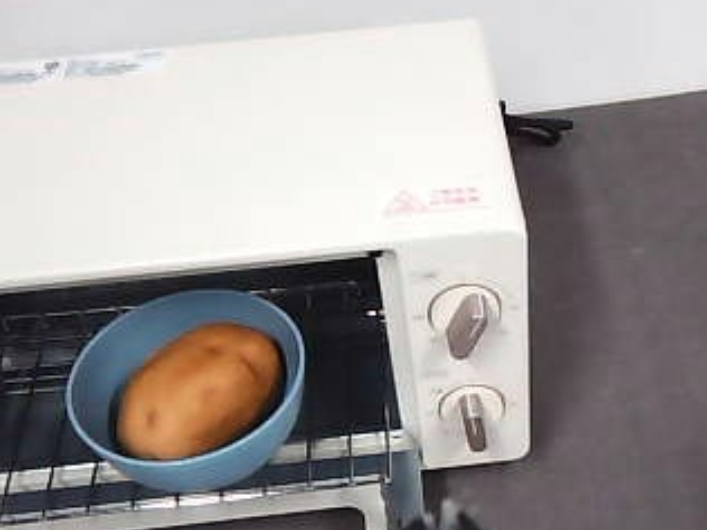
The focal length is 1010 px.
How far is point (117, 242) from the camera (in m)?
0.478
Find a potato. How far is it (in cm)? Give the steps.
Location: (195, 390)
Endpoints: (122, 445), (275, 343)
Size in pixels = √((275 - 122)² + (445 - 343)²) = 184 px
Real size ≈ 9.1 cm
Depth = focal length · real size / size in pixels = 1010 · 9.1 / 184 = 50.0 cm
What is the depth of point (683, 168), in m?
0.831
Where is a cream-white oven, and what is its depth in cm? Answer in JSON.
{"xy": [182, 148], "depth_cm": 53.1}
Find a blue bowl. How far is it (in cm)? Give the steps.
Location: (106, 430)
Endpoints: (185, 291), (185, 493)
Size in pixels = 493 - 291 = 202 px
Real size ≈ 11.1 cm
Depth = focal length · real size / size in pixels = 1010 · 11.1 / 202 = 55.5 cm
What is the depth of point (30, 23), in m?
0.774
